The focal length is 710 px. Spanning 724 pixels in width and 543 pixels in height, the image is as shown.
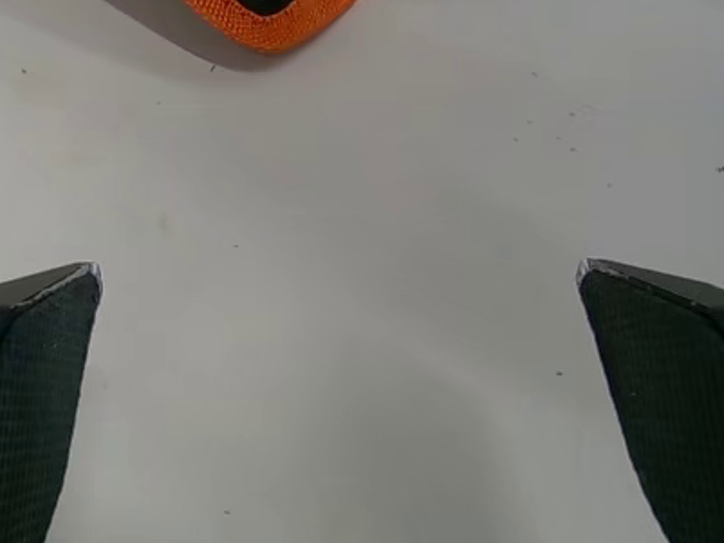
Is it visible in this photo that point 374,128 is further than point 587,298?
Yes

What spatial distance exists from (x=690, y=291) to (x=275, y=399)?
0.247 feet

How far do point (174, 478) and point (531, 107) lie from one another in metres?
0.126

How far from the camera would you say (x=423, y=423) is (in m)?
0.136

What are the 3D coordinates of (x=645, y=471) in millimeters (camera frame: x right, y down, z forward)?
(34, 24, 92)

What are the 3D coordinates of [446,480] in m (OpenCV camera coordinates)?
(0.015, 0.037, 0.132)

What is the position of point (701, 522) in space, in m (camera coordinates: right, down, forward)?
(0.035, 0.026, 0.081)

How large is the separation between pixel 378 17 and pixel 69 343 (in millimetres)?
137

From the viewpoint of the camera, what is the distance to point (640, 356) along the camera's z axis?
0.092m

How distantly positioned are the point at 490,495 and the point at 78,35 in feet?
0.450

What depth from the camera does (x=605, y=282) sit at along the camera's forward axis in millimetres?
99

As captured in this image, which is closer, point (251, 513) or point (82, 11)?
point (251, 513)

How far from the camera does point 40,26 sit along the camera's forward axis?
163 mm

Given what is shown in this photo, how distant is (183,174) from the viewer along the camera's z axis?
15.3 cm

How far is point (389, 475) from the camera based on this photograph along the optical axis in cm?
13.2

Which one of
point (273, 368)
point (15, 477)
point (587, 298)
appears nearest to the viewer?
point (15, 477)

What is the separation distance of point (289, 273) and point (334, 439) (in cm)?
3.5

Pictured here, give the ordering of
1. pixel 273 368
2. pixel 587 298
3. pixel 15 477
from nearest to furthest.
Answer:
1. pixel 15 477
2. pixel 587 298
3. pixel 273 368

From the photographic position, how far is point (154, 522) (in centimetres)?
11.9

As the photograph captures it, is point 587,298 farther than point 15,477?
Yes

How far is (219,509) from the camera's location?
0.123 metres

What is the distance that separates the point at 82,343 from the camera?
92 mm
